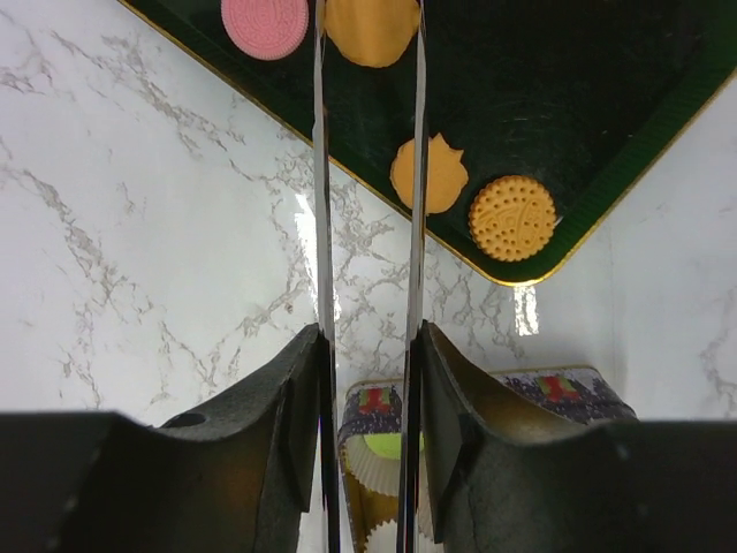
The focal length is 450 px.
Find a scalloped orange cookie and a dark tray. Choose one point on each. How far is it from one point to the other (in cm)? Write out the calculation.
Scalloped orange cookie: pixel (513, 212), depth ≈ 25.0 cm
Dark tray: pixel (569, 95), depth ≈ 24.2 cm
Offset across the image ≈ 6.9 cm
Depth offset = 25.0 - 24.2 = 0.8 cm
Total distance = √(offset across the image² + depth offset²) = √(6.9² + 0.8²) = 6.9 cm
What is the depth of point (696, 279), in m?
0.272
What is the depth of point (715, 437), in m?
0.033
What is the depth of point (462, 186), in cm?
24.5
